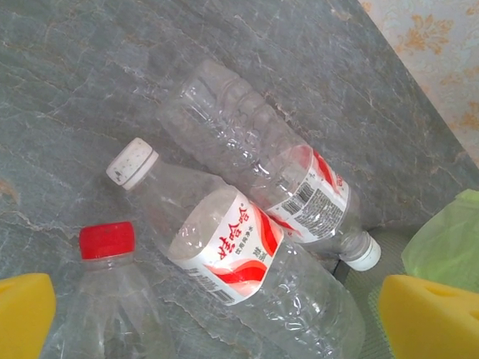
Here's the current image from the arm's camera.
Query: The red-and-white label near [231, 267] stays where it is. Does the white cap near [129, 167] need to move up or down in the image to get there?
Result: down
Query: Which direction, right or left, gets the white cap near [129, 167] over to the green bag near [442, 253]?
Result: right
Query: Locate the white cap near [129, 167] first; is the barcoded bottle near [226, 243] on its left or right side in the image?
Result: right
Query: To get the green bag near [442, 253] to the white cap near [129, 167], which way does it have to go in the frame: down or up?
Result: up
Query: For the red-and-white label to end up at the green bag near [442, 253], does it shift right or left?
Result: right
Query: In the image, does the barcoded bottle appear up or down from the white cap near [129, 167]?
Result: down
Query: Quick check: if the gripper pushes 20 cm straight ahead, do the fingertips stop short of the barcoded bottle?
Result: no
